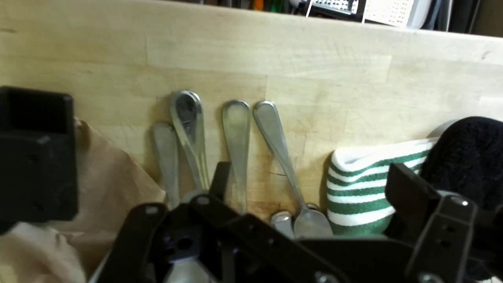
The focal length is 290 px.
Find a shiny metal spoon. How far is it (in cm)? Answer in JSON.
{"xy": [186, 109], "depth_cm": 22.5}
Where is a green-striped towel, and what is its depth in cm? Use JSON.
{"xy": [360, 209], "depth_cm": 26.5}
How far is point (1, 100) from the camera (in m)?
0.187
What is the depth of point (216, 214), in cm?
10.6
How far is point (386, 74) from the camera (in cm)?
24.5
